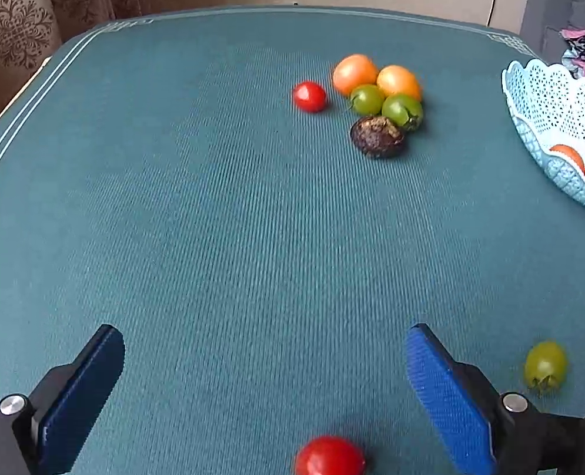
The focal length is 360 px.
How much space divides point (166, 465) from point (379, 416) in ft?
0.34

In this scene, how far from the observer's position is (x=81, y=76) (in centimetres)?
33.0

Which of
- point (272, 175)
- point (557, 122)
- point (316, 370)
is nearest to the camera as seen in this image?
point (316, 370)

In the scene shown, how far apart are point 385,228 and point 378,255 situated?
0.069 ft

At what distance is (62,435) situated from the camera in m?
0.06

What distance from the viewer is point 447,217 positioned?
234 millimetres

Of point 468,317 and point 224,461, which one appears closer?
point 224,461

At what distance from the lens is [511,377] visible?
169mm

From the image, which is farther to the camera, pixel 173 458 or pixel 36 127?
pixel 36 127

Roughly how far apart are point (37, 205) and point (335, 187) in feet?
0.72

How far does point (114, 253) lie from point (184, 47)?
292 mm

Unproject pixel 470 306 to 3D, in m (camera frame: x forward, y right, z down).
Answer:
(0.195, 0.107, 0.041)

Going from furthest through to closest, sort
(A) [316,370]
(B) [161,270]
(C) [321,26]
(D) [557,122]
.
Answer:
(C) [321,26] > (D) [557,122] > (B) [161,270] > (A) [316,370]

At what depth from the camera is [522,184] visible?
0.26 meters

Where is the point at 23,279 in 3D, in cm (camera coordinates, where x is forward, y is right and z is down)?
(18.4, -17.1, 2.8)

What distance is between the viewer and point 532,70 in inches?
11.63

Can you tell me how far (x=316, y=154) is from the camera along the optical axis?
10.37 inches

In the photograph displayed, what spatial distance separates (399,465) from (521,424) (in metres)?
0.11

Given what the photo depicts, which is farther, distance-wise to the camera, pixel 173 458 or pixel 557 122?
pixel 557 122

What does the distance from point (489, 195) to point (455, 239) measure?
62mm

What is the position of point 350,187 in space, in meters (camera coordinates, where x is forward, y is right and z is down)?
(0.245, 0.040, -0.034)

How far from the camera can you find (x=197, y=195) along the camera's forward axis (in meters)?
0.23

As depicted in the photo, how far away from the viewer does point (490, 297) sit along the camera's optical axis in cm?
19.9
